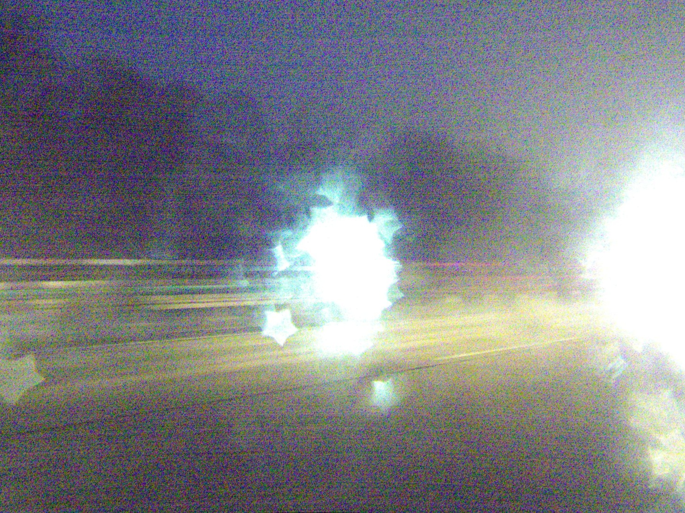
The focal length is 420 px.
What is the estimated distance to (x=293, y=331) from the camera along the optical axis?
8.63m

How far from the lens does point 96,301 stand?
8.30 m

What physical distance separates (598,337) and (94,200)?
35761mm

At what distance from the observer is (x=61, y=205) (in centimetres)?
3382

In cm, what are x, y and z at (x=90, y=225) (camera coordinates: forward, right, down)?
(2565, -1579, -186)

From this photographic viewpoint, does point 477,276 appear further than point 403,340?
Yes

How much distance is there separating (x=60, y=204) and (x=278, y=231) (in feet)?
59.7

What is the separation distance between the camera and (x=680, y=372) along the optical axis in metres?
5.93

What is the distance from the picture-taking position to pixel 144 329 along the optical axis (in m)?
8.44

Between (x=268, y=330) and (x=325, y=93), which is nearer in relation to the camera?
(x=325, y=93)

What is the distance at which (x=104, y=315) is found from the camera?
8766 mm

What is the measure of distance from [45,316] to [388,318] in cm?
751

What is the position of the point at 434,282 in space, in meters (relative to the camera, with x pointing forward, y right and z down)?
(13.73, 2.94, 0.81)

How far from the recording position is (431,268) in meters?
16.9

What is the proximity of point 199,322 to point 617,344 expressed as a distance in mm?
8297

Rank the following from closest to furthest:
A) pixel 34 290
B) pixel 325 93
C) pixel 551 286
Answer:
pixel 325 93 → pixel 34 290 → pixel 551 286

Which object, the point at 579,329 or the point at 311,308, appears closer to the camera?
the point at 579,329

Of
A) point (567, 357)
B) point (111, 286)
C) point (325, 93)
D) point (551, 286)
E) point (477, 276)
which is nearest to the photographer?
point (325, 93)

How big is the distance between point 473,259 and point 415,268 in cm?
300

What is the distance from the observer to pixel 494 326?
9784 mm

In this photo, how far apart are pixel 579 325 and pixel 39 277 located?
1166cm

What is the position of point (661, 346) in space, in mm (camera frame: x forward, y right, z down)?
(7731, 5615, 1532)

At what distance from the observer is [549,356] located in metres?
6.81
